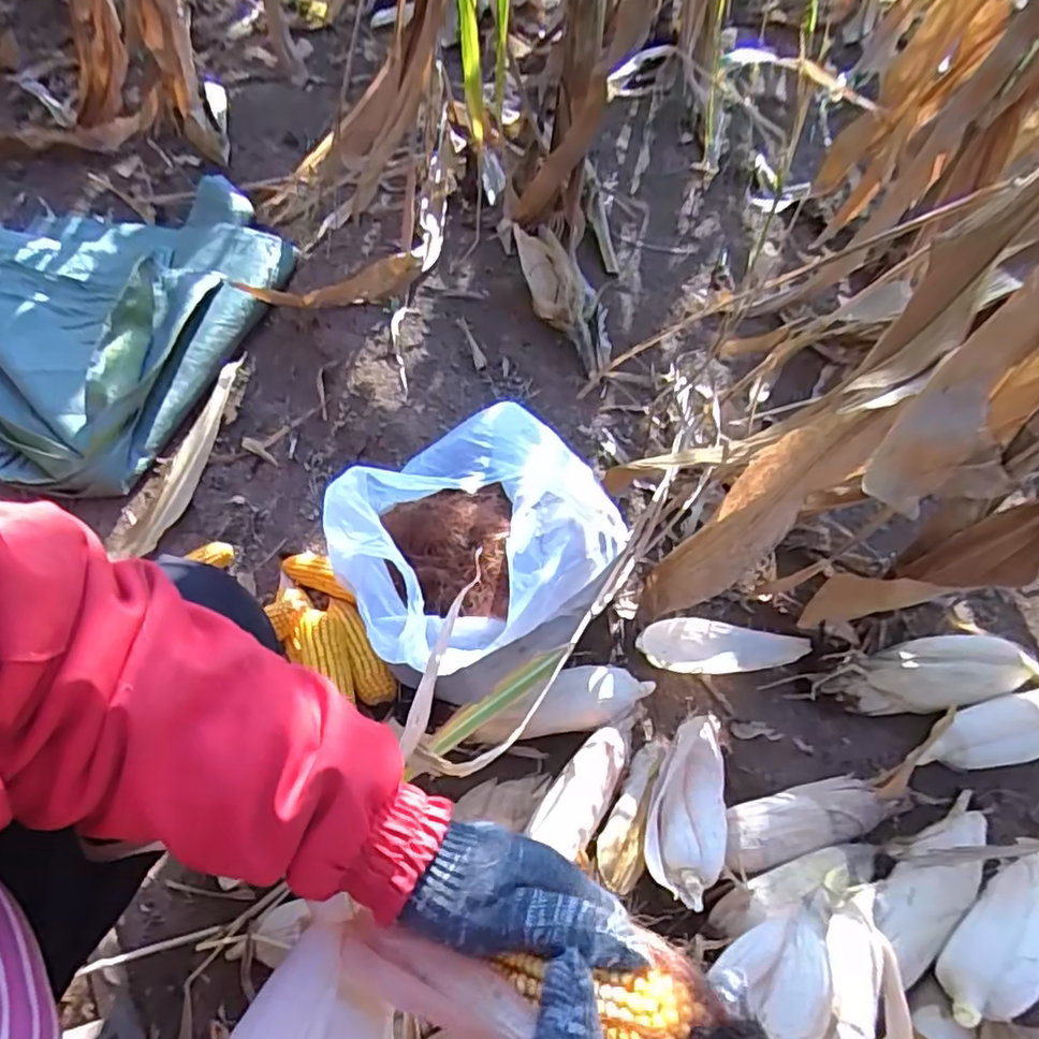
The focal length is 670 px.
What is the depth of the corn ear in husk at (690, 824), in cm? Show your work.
Endpoints: (694, 715), (694, 912)
True span ~ 18.9 cm
Span in pixels = 912 - 715 = 197 px
Depth = focal length * true span / span in pixels = 670 * 18.9 / 197 = 64.3 cm
